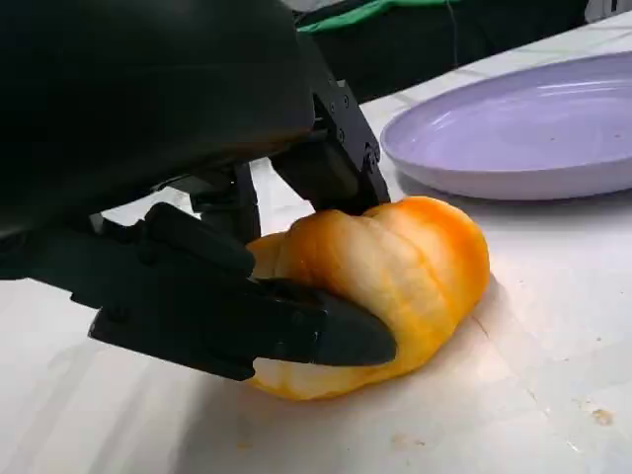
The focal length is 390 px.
Would you say the point at (380, 453) is behind the point at (132, 427), depth-wise, from the camera's view?
a. Yes
b. No
b
Would you say the bread at (380, 286) is behind the point at (518, 178), depth-wise, from the camera's view?
a. No
b. Yes
a
Would you say the point at (316, 402) is behind the point at (575, 228), depth-wise, from the camera's view?
a. No
b. Yes
a
Would you say the point at (592, 299) is behind the point at (242, 313), depth-wise, from the camera's view?
a. Yes
b. No
a
Q: distance between the point at (380, 453) and the bread at (380, 286)?
a. 0.045 meters
b. 0.077 meters
a
